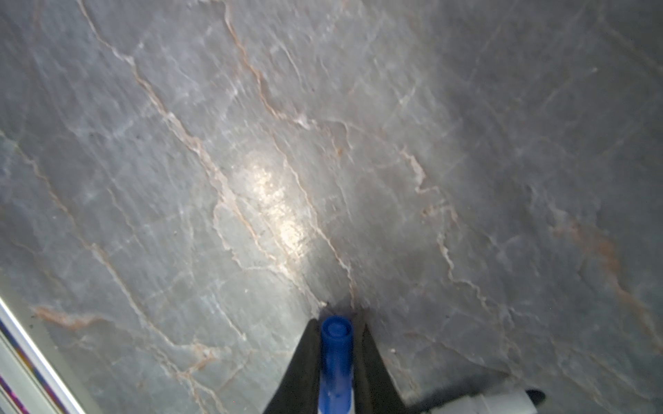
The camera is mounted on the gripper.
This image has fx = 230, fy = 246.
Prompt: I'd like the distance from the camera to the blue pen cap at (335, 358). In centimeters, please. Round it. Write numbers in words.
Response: Nine centimetres

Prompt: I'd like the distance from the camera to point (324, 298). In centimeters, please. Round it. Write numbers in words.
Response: Ten centimetres

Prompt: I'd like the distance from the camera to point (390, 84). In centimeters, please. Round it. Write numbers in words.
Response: Eight centimetres

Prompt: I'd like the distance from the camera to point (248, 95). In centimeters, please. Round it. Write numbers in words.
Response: Eight centimetres

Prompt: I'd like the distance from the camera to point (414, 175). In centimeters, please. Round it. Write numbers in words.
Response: Eight centimetres

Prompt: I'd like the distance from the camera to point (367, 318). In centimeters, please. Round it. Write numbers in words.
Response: Ten centimetres

